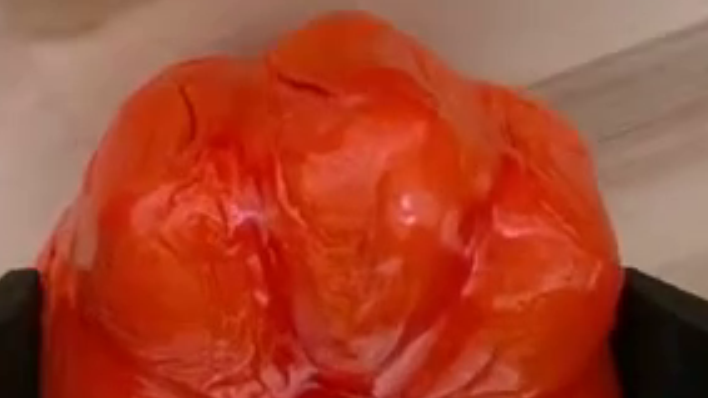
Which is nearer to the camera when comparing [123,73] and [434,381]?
[434,381]

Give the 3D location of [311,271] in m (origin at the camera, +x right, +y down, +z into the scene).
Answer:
(-0.004, 0.007, 0.076)

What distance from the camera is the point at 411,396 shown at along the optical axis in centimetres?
8.4

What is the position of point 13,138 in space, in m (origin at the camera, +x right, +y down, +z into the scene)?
(-0.055, -0.010, 0.125)

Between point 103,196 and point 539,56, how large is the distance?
0.08 meters

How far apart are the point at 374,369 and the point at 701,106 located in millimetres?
92

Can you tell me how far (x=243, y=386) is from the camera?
0.265 feet

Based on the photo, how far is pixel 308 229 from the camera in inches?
2.97

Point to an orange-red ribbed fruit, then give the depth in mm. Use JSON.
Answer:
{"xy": [328, 299], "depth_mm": 77}

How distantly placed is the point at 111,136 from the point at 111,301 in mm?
19

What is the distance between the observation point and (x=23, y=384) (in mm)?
89

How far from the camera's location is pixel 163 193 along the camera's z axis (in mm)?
75

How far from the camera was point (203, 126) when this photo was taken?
7.9 centimetres

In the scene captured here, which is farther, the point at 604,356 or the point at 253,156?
the point at 604,356

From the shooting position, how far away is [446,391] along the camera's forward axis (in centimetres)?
8.4

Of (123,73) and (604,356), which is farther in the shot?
(123,73)

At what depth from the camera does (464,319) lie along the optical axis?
0.08 metres

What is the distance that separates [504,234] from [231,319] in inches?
1.09
